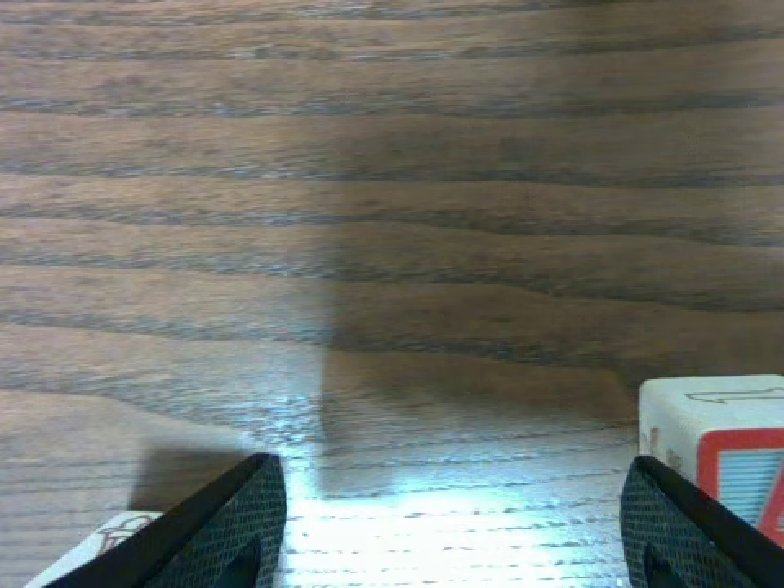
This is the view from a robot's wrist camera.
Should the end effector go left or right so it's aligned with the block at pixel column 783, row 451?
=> right
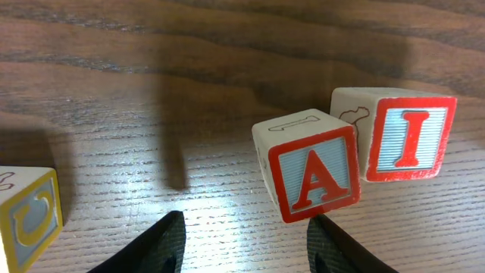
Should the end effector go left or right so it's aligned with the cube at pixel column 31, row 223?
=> left
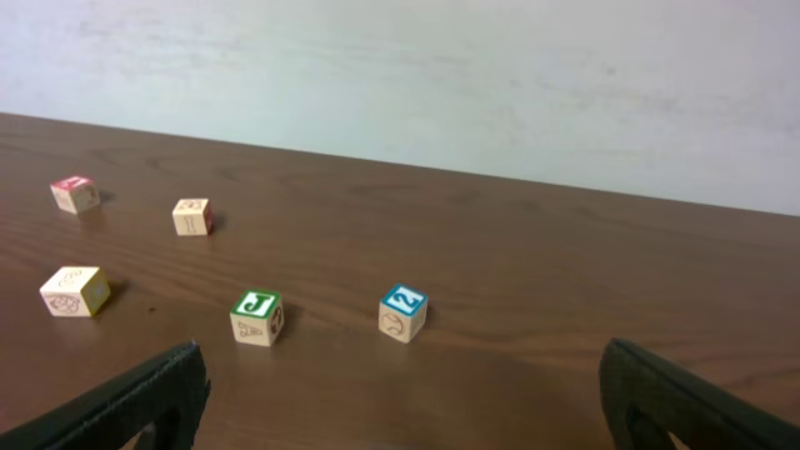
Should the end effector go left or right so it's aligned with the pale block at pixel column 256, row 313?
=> left
